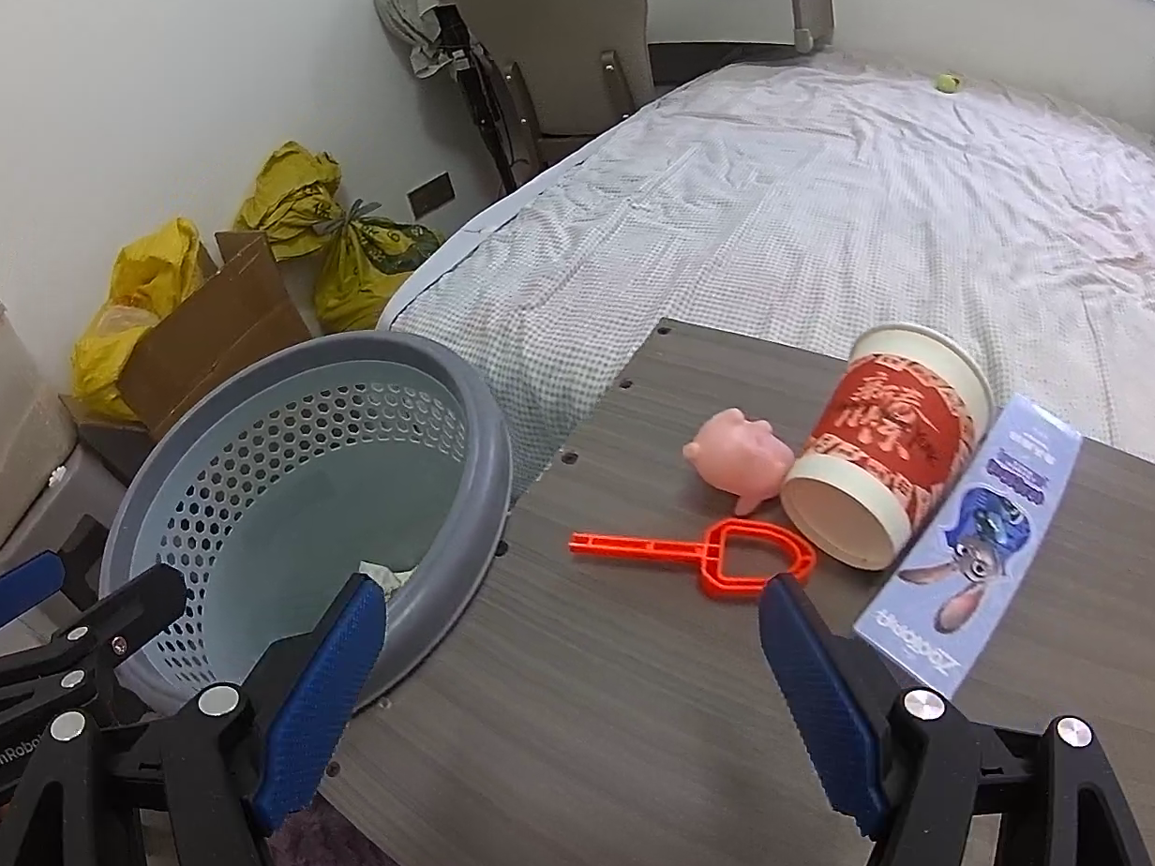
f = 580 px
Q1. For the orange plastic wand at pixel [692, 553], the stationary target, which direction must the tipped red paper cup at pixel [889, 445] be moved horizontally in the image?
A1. left

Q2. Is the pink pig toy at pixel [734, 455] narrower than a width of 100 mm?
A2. Yes.

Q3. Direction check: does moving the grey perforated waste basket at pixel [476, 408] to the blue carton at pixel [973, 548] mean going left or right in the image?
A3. right

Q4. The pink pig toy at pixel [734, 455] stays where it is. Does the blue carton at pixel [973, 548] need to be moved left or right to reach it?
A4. left

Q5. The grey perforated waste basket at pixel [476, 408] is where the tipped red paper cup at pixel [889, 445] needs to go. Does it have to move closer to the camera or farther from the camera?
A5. farther

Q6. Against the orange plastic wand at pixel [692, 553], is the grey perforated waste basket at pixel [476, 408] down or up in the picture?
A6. up

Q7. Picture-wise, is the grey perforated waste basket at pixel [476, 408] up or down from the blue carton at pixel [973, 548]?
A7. up

